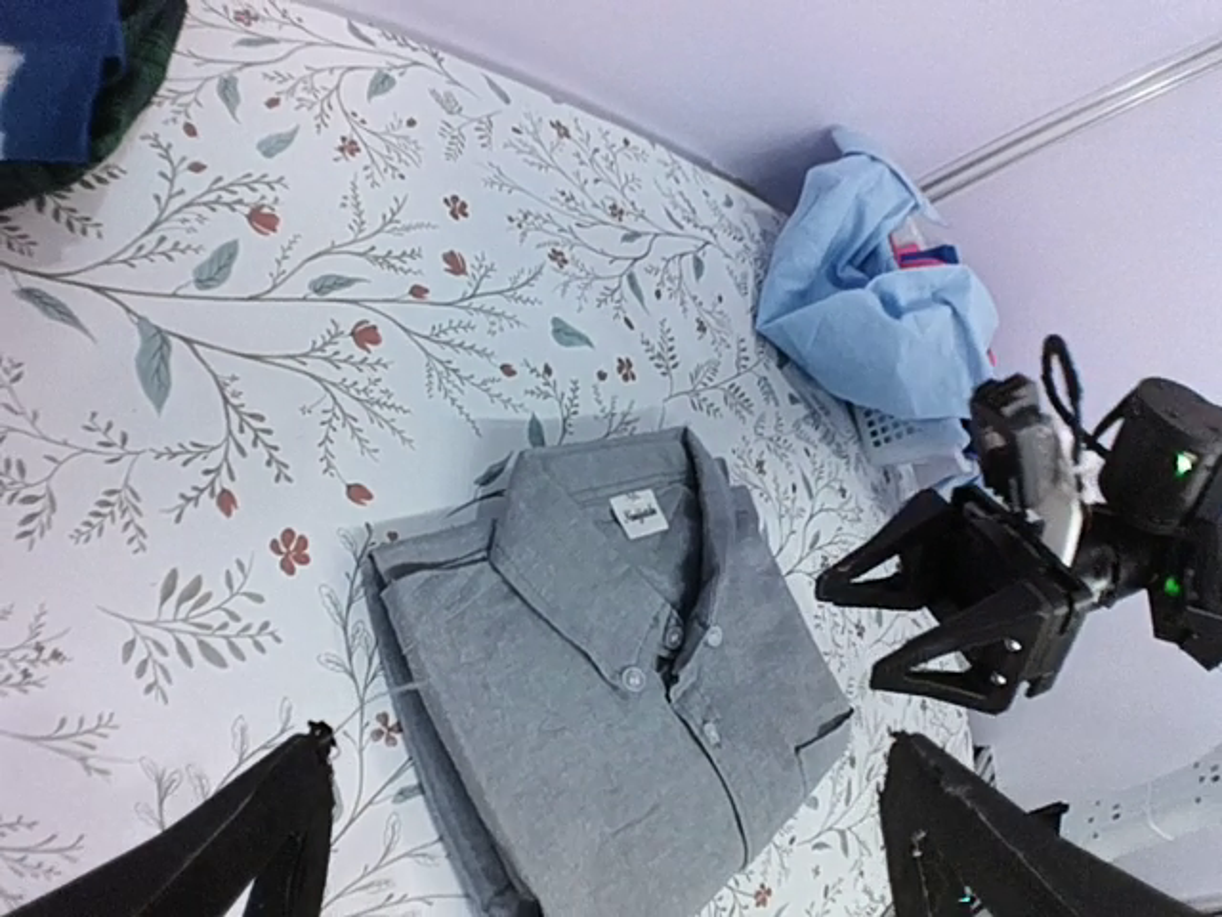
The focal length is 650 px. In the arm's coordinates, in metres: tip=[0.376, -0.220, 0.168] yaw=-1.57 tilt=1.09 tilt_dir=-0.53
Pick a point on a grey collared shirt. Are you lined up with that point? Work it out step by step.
Grey collared shirt: at (625, 711)
Where the gripper would land, going straight down: (292, 730)
Gap right in the image ≈ 0.143 m
Gap up in the image ≈ 0.016 m
Image right, in the arm's axes = (cos(yaw), sin(yaw)) = (cos(-1.57), sin(-1.57)) = (0.001, -1.000)
Image up, in the arm's axes = (-sin(yaw), cos(yaw)) = (1.000, 0.001)
Move = gap right * image right + gap up * image up = 0.143 * (0.001, -1.000) + 0.016 * (1.000, 0.001) = (0.016, -0.143) m
Target = tip + move = (0.376, -0.220) + (0.016, -0.143) = (0.392, -0.363) m
Length of the move = sqrt(0.016^2 + (-0.143)^2) = 0.144 m
Lined up (within 0.02 m)? 0.144 >= 0.02, so no
